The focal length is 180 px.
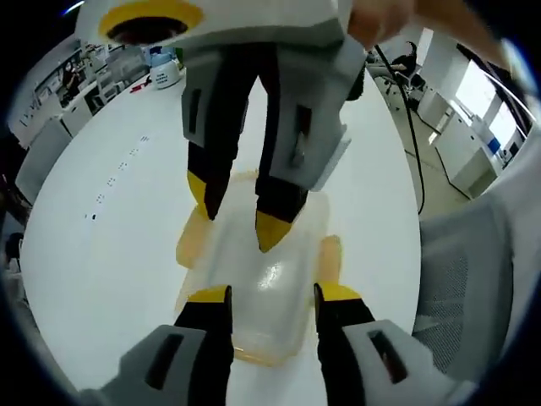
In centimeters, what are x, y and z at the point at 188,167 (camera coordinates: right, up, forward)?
(-5.9, 2.4, 11.2)

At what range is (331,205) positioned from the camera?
0.258 metres

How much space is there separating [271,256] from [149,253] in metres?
0.172

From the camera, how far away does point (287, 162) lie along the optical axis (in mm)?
76

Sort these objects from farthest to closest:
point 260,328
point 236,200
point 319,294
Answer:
1. point 236,200
2. point 260,328
3. point 319,294

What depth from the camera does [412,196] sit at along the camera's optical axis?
28.6cm

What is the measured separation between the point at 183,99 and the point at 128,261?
0.239m

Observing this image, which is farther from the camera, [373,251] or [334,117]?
[373,251]

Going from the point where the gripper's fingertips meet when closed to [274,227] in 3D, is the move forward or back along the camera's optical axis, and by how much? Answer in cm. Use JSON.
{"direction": "back", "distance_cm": 2.5}

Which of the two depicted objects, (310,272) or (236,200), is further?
(236,200)

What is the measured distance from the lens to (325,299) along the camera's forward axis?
80 millimetres

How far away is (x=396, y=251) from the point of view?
0.226 metres

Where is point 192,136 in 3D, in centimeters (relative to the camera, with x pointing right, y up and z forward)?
(-5.0, 4.1, 9.7)

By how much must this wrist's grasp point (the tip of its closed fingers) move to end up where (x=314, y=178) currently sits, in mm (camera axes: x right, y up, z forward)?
(20, 61, -50)

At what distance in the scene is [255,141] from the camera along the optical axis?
0.314 meters

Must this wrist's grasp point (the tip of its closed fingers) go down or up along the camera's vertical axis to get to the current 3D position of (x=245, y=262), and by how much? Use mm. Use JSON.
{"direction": "down", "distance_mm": 22}

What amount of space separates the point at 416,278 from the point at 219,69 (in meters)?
0.348

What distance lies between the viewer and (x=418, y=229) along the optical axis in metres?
0.249

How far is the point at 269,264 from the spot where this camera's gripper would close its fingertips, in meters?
0.089

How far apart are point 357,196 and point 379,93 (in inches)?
24.03

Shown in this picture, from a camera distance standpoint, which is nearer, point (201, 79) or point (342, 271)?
point (201, 79)

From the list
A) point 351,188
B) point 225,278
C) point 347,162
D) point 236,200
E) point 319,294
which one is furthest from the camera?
point 347,162

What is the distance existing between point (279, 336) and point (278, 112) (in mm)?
215

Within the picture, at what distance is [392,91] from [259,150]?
12.843 ft

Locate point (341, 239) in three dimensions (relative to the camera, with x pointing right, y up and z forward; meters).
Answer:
(0.093, -0.051, 0.232)

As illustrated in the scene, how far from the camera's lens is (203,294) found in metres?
0.085

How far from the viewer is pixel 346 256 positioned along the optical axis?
0.722ft
